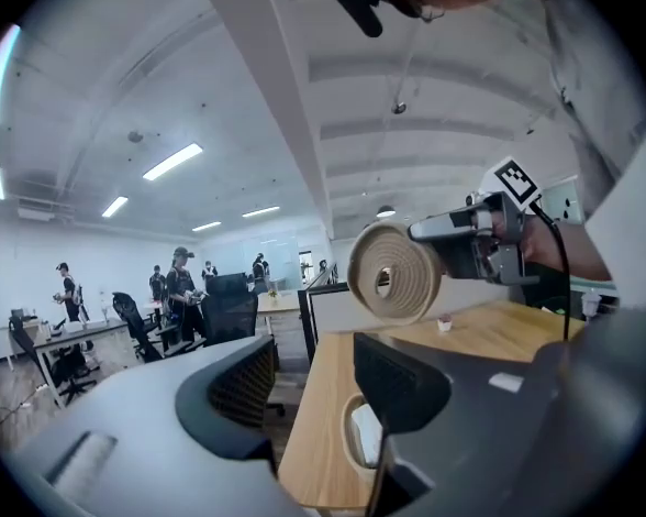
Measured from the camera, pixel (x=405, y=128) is 2.799 m away.
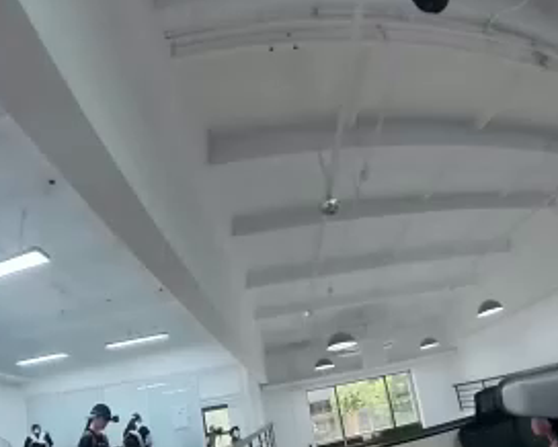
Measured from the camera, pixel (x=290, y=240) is 4.866 m away.
